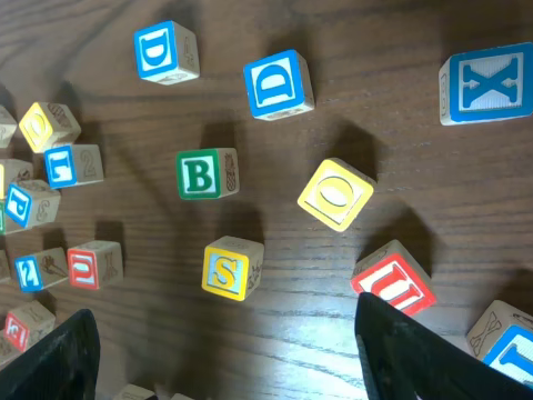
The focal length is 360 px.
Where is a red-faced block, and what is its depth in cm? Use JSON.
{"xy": [390, 276], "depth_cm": 18.2}
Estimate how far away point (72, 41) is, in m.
0.29
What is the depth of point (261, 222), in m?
0.24
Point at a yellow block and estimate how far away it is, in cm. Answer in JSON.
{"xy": [338, 192], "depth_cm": 18.8}
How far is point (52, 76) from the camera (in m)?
0.31
